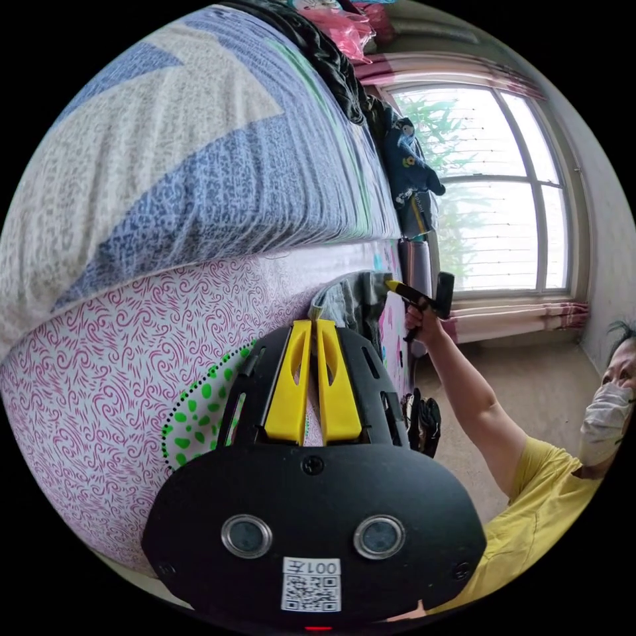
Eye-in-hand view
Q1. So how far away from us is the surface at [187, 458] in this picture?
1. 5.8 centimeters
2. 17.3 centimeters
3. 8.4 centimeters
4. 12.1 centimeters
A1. 3.

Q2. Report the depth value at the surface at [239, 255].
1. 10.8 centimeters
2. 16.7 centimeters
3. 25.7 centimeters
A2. 1.

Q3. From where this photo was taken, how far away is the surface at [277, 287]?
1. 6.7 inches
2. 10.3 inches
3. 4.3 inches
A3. 1.

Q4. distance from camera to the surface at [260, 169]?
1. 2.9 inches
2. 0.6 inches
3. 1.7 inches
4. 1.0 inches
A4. 1.

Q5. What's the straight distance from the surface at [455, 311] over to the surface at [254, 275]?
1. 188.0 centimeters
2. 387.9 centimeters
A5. 1.

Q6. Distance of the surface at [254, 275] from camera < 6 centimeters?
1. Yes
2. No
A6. 2.

